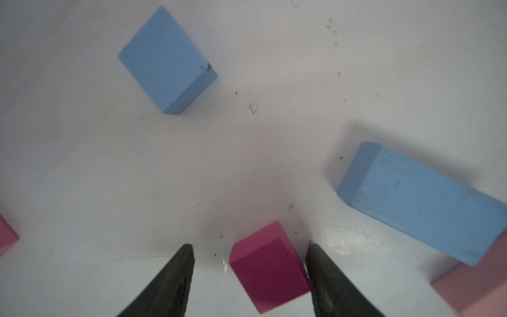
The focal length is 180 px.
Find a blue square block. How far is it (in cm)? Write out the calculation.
Location: (167, 60)
Edge pixels: (140, 85), (192, 42)
Apparent size = √((192 - 140)² + (85 - 42)²) = 67 px
Real size ≈ 2.9 cm
Depth = focal length × real size / apparent size = 180 × 2.9 / 67 = 7.8 cm
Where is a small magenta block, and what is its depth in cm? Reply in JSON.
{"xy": [267, 267], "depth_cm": 8.4}
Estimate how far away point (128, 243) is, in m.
0.106
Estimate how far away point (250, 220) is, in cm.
9.8
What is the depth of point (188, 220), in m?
0.101
